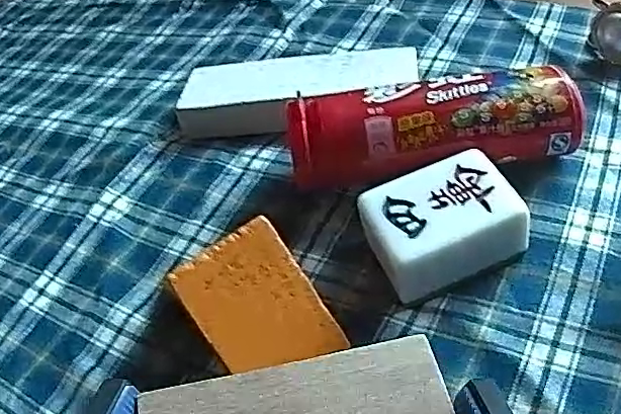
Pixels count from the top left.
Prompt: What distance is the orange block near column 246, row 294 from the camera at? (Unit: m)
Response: 0.153 m

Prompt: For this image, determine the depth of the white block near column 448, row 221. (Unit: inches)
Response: 6.2 in

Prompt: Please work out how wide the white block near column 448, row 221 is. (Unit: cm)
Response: 4.1 cm

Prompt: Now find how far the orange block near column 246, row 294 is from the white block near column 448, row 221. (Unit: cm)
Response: 5.5 cm

